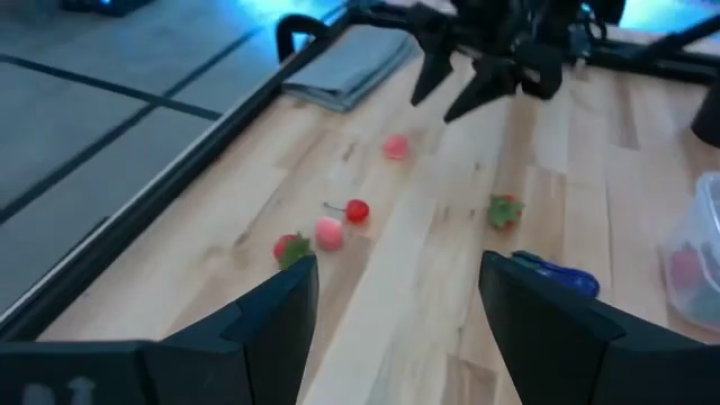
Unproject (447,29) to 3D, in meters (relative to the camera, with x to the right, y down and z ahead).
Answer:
(0.092, -0.194, 0.399)

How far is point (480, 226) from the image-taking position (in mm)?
380

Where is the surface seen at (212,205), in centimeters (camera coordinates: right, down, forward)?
(-16.5, -0.1, 39.5)

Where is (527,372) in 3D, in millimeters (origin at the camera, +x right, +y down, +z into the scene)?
(36, 37, 81)

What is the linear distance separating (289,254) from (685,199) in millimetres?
441

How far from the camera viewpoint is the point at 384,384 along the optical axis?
277mm

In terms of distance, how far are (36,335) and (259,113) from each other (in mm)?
339

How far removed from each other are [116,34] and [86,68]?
0.482 metres

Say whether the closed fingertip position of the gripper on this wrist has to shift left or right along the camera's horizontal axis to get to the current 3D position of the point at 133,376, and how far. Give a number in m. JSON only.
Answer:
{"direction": "left", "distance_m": 0.033}

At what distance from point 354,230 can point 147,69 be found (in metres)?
2.478

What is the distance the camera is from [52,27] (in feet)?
8.654

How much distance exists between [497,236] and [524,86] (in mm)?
159

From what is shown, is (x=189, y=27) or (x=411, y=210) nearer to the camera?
(x=411, y=210)

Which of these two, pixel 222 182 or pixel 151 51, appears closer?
pixel 222 182

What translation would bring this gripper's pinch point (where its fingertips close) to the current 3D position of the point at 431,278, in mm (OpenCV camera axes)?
(53, 48, 229)

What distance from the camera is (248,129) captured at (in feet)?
1.590

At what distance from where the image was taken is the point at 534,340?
77 millimetres

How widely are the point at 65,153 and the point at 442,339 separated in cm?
209.3

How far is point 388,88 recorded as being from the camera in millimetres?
557

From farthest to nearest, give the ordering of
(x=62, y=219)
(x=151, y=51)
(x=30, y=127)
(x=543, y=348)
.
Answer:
(x=151, y=51)
(x=30, y=127)
(x=62, y=219)
(x=543, y=348)

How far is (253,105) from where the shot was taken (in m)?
0.499

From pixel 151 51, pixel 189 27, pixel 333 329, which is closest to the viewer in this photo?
pixel 333 329

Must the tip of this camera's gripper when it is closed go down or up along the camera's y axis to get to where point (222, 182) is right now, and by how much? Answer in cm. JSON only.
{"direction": "up", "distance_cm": 4.6}

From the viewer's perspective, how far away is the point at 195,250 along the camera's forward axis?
0.357 m

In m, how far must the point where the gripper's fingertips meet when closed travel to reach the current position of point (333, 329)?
0.217

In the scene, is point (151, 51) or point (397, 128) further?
point (151, 51)

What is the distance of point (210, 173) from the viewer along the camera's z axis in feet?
1.403
